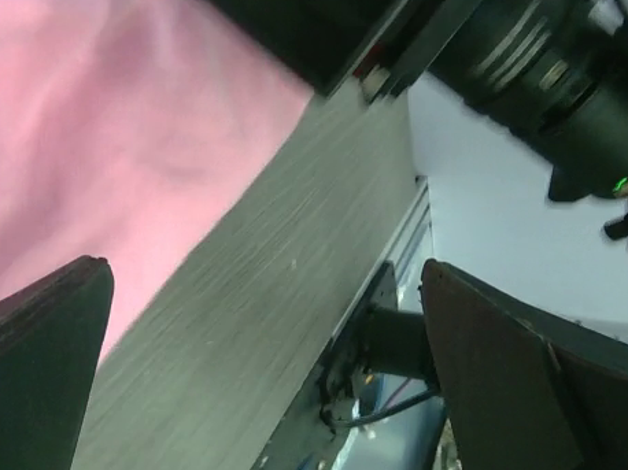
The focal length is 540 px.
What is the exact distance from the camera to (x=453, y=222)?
2.600ft

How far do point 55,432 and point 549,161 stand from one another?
0.676 ft

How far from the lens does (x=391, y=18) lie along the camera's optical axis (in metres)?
0.161

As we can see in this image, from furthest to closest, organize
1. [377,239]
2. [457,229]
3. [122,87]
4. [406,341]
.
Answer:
1. [457,229]
2. [377,239]
3. [406,341]
4. [122,87]

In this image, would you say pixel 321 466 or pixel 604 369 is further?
pixel 321 466

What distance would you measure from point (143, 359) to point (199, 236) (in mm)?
66

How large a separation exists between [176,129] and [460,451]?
0.166 meters

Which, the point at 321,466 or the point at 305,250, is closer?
the point at 305,250

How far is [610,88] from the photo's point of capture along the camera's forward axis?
0.664ft

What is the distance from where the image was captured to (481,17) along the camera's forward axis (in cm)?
19.0

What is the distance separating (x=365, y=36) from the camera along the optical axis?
165 millimetres

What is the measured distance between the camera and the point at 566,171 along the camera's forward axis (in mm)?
232

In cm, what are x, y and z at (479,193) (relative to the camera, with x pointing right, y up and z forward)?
(22.5, 5.7, 75.1)

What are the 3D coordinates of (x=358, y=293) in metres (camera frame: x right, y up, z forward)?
(0.043, -0.057, 0.540)

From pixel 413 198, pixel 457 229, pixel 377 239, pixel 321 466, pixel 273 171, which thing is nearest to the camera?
pixel 273 171

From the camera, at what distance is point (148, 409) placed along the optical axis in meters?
0.266

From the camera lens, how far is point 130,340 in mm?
251

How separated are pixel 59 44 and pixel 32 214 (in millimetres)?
58

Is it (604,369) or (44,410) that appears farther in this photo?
(44,410)

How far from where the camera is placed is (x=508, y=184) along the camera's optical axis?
726 millimetres

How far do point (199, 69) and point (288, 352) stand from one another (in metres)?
0.237

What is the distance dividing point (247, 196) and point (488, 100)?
17.0cm

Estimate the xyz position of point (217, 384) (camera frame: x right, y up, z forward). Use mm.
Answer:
(-58, -88, 321)
